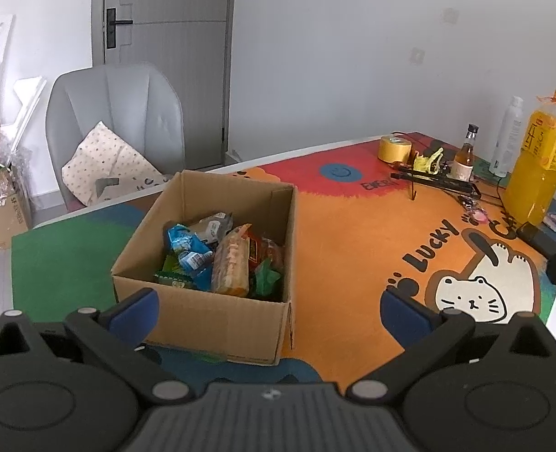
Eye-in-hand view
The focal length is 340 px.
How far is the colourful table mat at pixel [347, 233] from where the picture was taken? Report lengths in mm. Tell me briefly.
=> 532mm or so.
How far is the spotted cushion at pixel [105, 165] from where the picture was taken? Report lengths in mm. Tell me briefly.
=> 971mm or so.
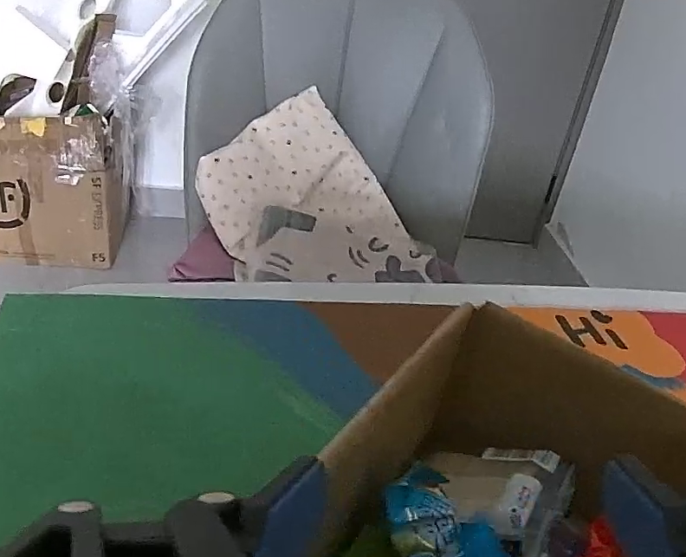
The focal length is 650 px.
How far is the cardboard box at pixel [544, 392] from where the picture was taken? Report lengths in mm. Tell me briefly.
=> 281mm or so.
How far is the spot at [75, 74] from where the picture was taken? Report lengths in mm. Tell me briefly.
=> 1477mm or so.
